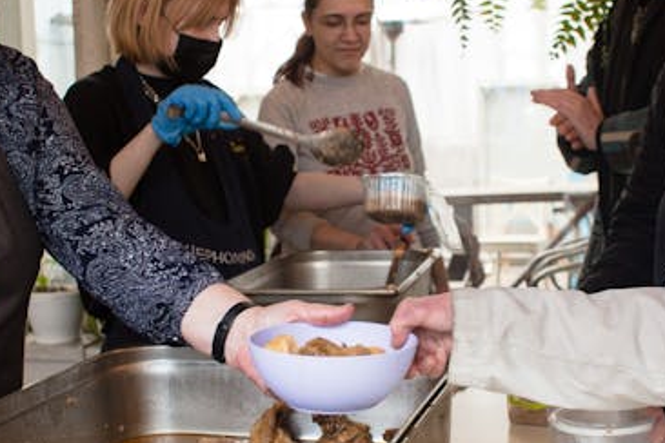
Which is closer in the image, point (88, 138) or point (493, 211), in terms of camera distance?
point (88, 138)

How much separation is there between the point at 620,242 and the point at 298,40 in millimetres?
1765

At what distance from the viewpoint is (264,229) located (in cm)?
311

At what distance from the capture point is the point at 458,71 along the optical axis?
686 centimetres

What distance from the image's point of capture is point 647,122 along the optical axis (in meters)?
2.14

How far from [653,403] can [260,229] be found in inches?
69.1

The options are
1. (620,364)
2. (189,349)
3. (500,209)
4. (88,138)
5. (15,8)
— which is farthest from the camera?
(500,209)

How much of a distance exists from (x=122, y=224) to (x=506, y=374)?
733 mm

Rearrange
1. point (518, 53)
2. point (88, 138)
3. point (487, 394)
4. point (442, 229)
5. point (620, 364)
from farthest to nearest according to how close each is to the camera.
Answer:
point (518, 53) > point (442, 229) > point (88, 138) > point (487, 394) > point (620, 364)

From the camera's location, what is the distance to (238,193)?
281cm

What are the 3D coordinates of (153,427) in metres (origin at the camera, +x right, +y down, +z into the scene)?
(-0.28, 0.33, 1.80)

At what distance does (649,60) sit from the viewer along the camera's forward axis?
2.50 m

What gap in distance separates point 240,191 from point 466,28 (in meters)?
0.70

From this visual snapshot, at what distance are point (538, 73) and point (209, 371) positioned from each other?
5.24m

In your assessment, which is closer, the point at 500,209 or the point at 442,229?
the point at 442,229

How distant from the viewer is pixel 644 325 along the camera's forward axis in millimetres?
1376

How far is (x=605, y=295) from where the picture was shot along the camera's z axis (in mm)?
1421

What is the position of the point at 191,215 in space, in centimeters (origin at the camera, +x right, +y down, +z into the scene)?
(-33, -1, 268)

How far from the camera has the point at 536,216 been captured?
756 centimetres

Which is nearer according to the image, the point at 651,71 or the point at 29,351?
the point at 651,71

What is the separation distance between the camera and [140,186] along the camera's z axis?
2644 mm

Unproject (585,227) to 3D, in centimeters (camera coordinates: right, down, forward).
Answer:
(154, 4, 667)

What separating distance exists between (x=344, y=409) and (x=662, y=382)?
395 mm
